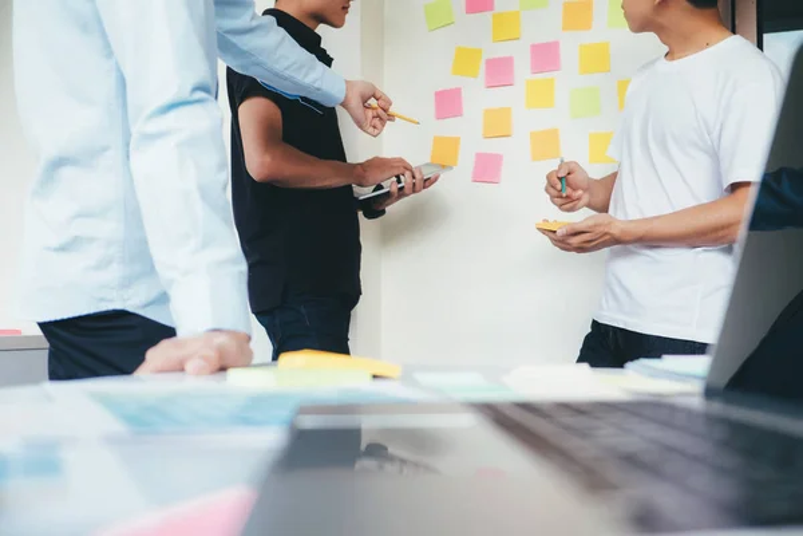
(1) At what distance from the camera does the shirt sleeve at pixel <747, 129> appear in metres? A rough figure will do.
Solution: 1.9 metres.
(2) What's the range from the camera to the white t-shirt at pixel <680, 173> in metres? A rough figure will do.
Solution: 2.1 metres.
